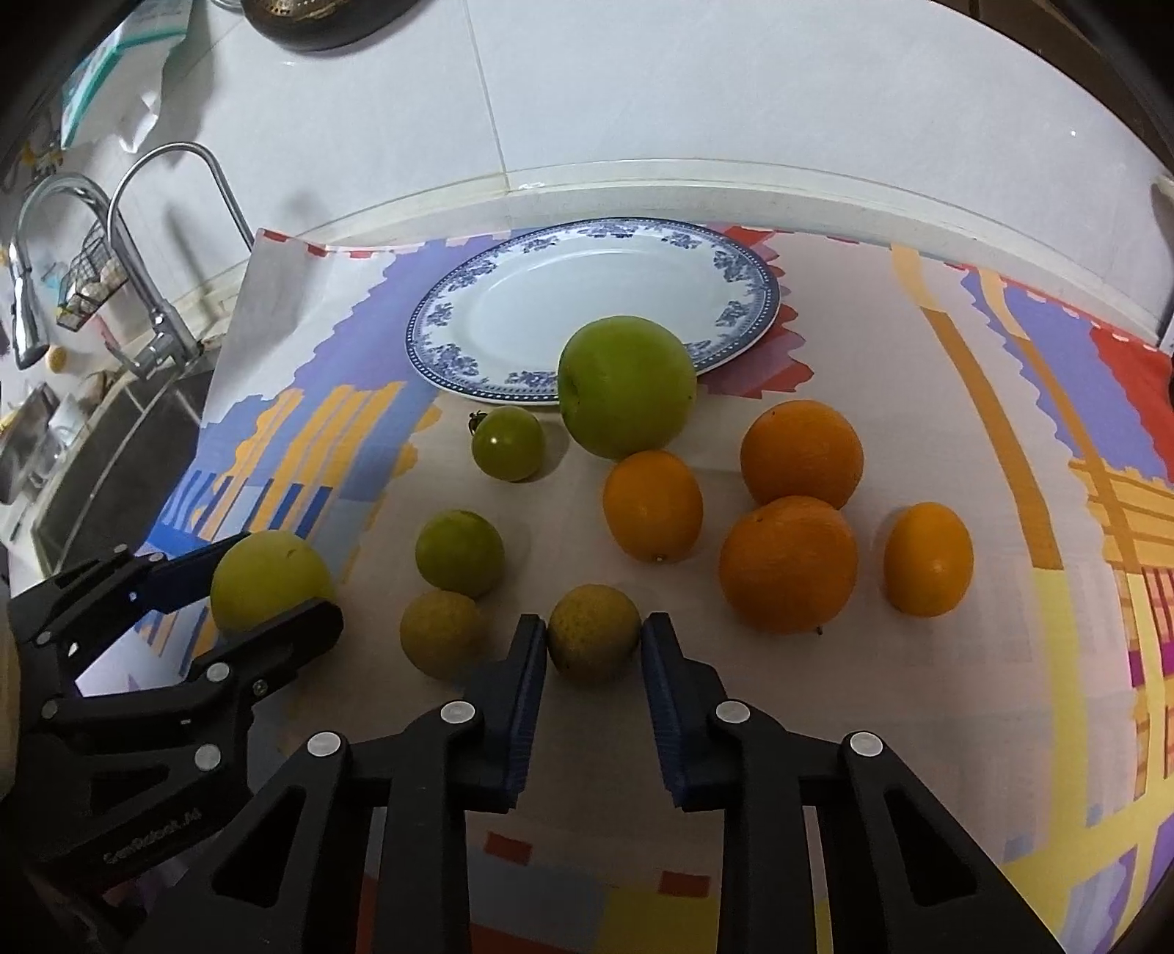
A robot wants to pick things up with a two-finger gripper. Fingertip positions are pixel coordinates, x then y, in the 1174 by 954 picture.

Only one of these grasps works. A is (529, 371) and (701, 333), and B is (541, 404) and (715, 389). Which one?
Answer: B

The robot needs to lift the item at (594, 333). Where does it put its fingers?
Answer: [[514, 454], [747, 398]]

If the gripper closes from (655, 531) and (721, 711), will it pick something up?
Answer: No

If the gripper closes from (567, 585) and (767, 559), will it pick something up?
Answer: No

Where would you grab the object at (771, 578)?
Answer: [[675, 597], [861, 563]]

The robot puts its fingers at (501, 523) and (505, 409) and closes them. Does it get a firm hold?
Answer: Yes

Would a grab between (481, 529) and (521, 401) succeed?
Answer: Yes

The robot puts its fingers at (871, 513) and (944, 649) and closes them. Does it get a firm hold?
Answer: Yes

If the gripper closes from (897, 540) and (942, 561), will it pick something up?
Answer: No

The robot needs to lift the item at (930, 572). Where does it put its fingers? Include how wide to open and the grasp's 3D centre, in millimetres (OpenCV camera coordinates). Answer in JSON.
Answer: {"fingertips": [[862, 479], [966, 682]], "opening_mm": 84, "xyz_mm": [109, 23, 123]}

